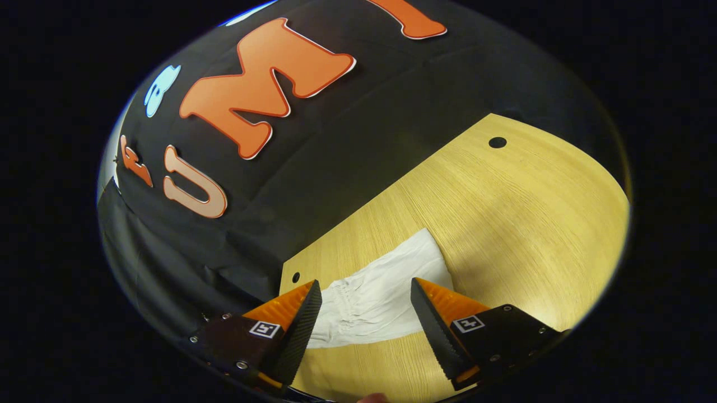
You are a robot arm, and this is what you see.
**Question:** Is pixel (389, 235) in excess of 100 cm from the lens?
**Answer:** no

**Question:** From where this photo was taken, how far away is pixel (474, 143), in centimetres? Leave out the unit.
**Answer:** 40.7

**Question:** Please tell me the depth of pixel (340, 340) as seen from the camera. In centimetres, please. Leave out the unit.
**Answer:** 31.2

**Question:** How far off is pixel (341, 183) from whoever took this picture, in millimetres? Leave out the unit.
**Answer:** 515

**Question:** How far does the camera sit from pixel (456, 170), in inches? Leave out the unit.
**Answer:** 16.1

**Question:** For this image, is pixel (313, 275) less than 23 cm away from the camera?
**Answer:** no

